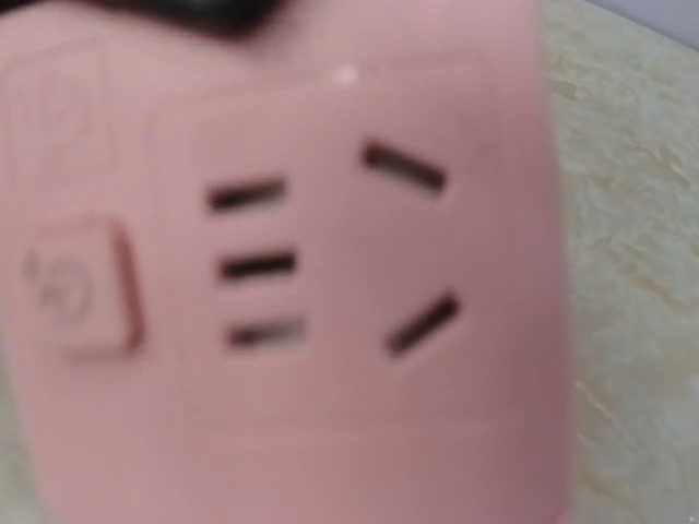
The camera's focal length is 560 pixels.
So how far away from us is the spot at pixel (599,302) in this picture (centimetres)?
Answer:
30.1 centimetres.
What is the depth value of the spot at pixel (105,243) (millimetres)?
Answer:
48 millimetres.
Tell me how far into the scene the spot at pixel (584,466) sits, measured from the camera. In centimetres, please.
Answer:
24.0 centimetres.
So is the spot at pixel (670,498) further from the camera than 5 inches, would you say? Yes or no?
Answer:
Yes.
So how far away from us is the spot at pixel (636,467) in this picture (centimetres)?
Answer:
23.6 centimetres.
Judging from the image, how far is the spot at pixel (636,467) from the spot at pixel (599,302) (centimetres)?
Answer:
9.8 centimetres.
